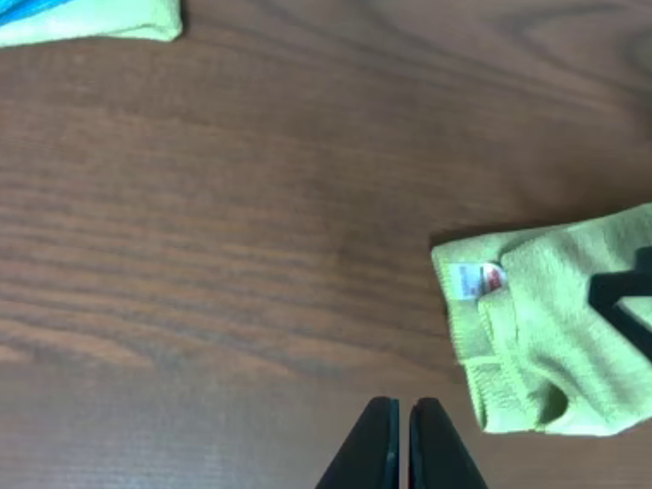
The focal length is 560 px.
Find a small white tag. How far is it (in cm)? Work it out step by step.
Position in the image: (479, 278)
Edge pixels: (453, 281), (506, 281)
Apparent span = 506 - 453 = 53 px
True span ≈ 3.1 cm
Depth = focal length · true span / apparent span = 560 · 3.1 / 53 = 32.8 cm
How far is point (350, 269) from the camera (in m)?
0.33
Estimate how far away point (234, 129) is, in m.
0.34
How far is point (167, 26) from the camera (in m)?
0.33
